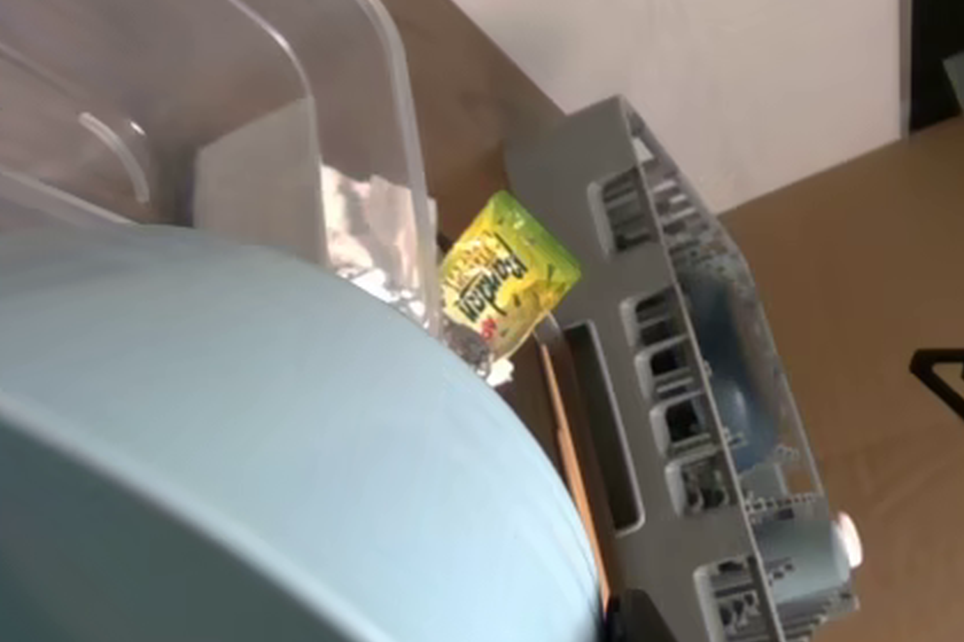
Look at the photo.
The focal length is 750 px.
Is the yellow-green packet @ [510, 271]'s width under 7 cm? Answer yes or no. yes
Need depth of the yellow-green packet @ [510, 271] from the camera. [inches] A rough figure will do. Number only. 14
